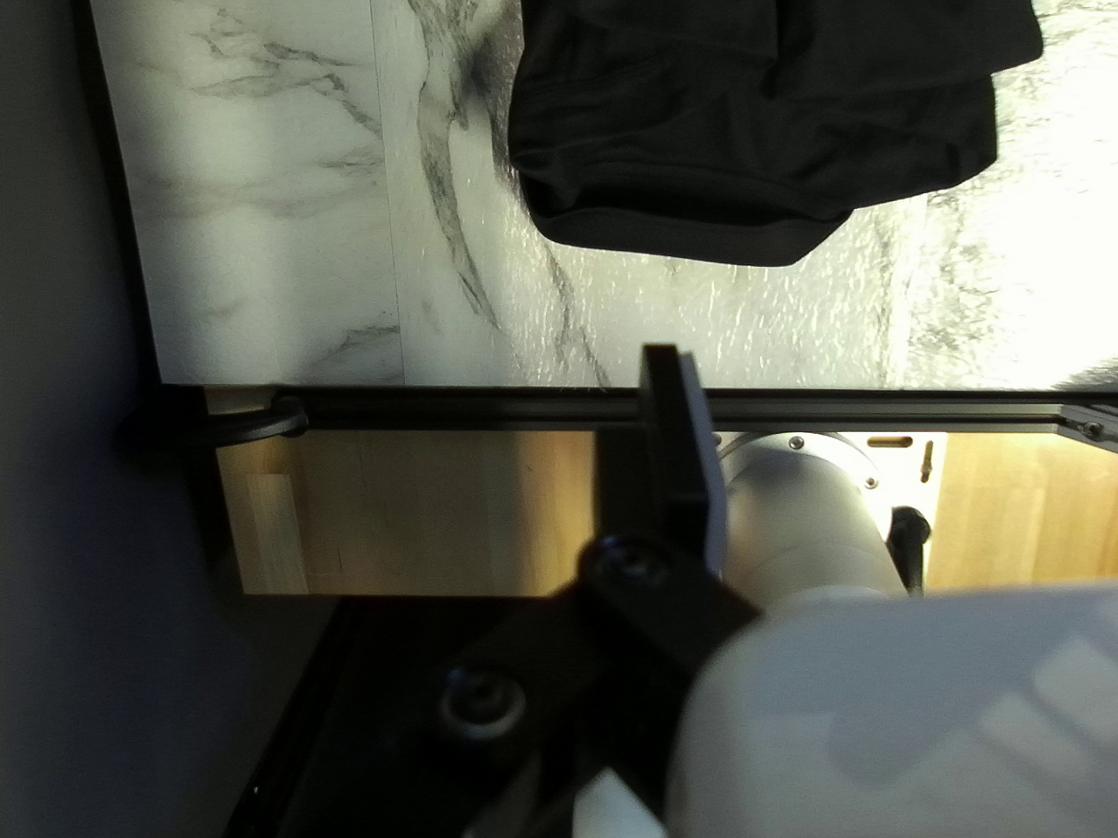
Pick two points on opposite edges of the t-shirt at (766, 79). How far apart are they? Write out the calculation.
Real span ≈ 24.7 cm
Opposite edges: (515, 79), (989, 79)
Span in the image = 989 − 515 = 474 px
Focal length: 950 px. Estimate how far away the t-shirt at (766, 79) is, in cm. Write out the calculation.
Depth = focal length × real span / span in the image = 950 × 24.7 / 474 = 49.5 cm
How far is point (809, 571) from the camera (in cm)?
45.7
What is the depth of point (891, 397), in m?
0.583
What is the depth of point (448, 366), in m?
0.594
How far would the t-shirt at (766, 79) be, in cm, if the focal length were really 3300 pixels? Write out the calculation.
Depth = focal length × real span / span in the image = 3300 × 24.7 / 474 = 172.0 cm
